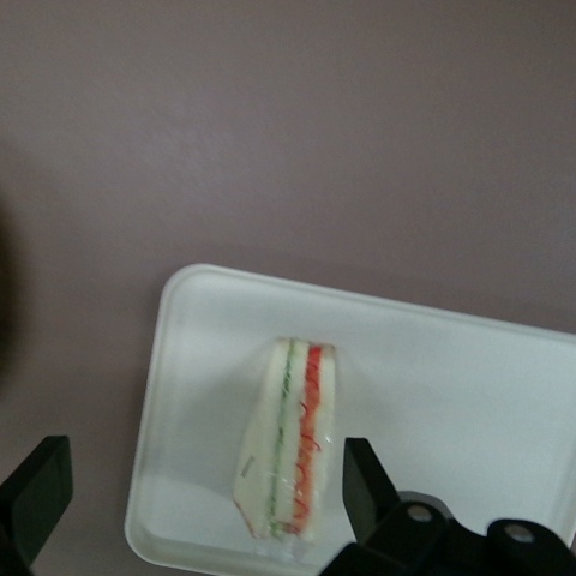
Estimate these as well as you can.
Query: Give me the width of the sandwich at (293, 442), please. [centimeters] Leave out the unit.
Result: 7
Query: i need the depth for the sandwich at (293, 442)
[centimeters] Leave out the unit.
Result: 32
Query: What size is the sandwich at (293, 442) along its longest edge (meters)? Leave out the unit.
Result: 0.15
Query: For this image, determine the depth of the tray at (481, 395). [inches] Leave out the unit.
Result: 15
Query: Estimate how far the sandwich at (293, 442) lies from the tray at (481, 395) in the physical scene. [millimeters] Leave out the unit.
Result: 173
